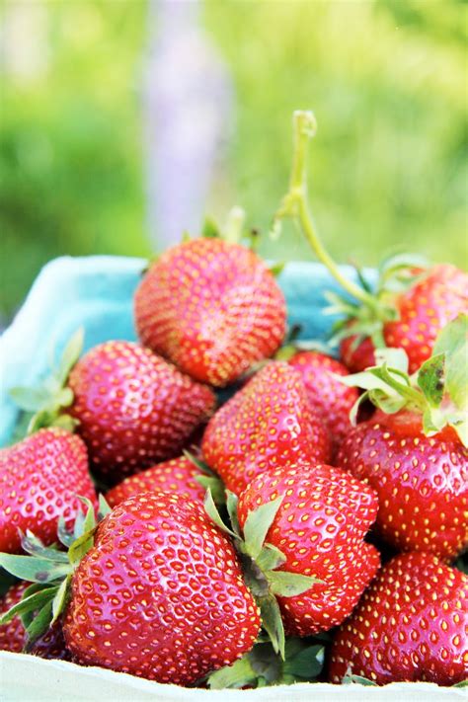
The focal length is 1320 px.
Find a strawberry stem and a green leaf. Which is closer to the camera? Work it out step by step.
Strawberry stem: pixel (303, 210), depth ~ 31.0 cm
Green leaf: pixel (260, 525), depth ~ 24.1 cm
Comparison: 24.1 < 31.0
Answer: green leaf
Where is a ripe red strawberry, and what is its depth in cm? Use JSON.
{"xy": [159, 593], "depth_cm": 23.5}
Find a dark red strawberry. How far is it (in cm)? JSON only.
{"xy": [317, 540], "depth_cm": 24.2}
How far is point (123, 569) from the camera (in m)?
0.236
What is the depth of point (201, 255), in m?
0.312
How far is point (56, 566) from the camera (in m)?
0.249
